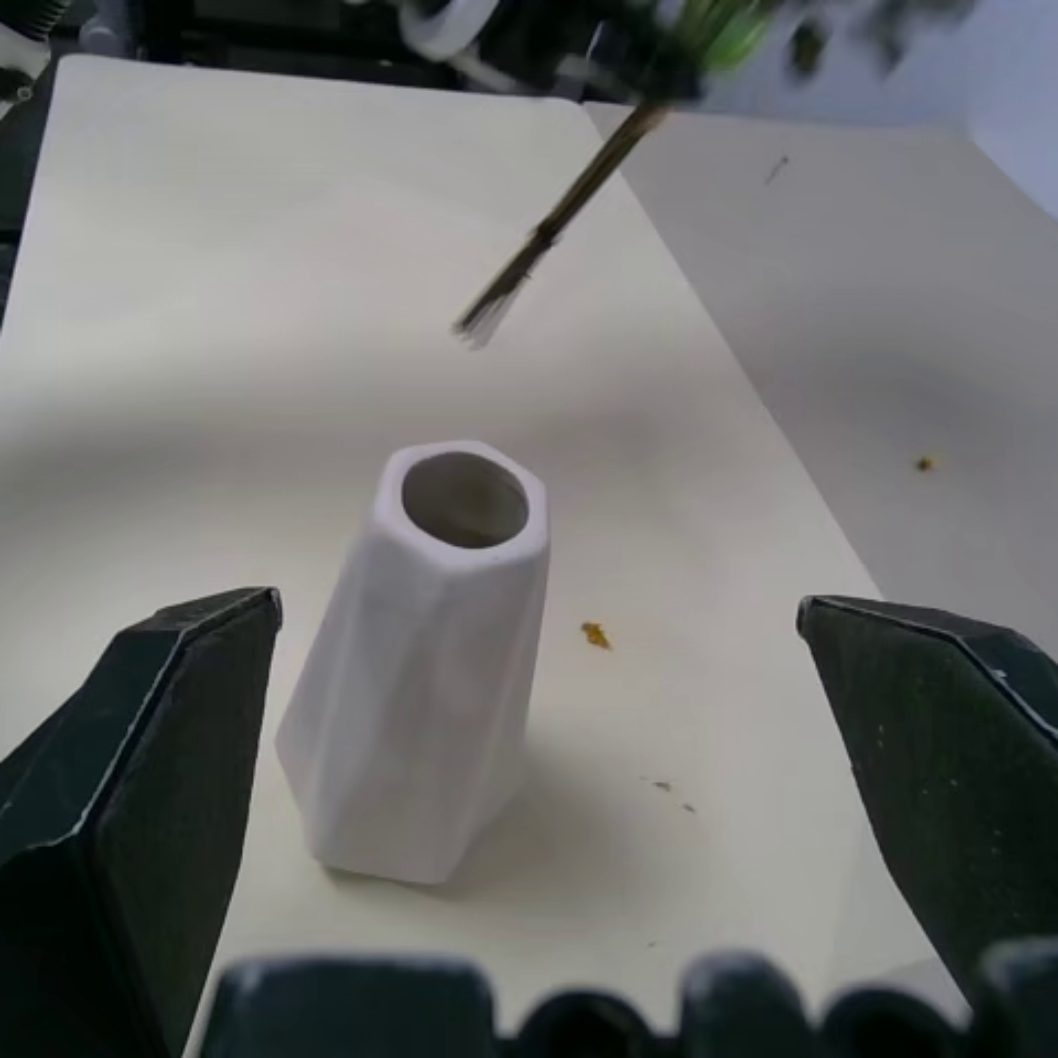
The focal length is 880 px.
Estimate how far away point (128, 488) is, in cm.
36.7
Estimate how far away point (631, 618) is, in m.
0.38
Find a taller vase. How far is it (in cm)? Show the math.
Position in the image: (400, 739)
Edge pixels: (324, 621), (528, 704)
Size in pixels = √((528 - 324)² + (704 - 621)²) = 220 px
Physical size ≈ 6.1 cm
Depth = focal length × physical size / size in pixels = 880 × 6.1 / 220 = 24.4 cm
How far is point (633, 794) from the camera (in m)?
0.32
